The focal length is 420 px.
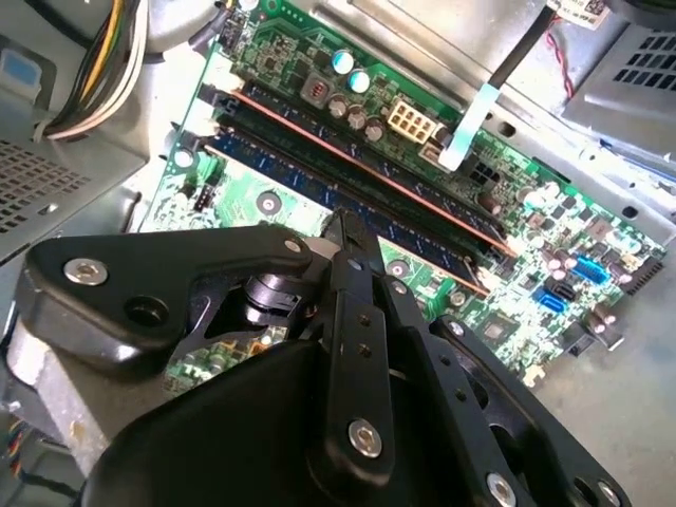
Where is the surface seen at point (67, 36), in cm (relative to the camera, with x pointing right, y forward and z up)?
(-11.4, 17.4, 9.1)

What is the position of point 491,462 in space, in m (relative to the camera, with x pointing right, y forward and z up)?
(0.026, 0.068, -0.035)

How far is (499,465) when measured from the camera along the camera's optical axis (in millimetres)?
68

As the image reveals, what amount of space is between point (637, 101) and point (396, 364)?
5.48 inches

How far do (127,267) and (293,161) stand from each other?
4.60 inches

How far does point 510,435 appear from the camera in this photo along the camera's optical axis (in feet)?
0.307

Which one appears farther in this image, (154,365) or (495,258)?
(495,258)

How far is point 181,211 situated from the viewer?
20.4 cm

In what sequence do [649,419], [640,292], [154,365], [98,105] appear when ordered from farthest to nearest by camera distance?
[640,292] → [649,419] → [98,105] → [154,365]

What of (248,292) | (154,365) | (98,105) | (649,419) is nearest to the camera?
(154,365)

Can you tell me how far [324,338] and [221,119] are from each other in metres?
0.123

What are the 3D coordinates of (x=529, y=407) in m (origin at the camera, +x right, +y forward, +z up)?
(0.044, 0.094, -0.035)

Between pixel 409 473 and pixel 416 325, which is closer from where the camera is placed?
pixel 409 473

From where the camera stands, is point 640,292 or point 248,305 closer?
point 248,305

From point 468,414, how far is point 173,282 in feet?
0.196

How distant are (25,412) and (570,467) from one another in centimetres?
10.2

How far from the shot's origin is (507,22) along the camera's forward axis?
0.182 metres

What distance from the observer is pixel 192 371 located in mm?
254

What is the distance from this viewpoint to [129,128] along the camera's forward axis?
0.635ft

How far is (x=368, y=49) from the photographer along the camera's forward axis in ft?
0.584

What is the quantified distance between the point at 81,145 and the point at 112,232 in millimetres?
41

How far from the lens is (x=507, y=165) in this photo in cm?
19.5

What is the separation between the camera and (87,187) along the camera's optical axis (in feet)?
0.519
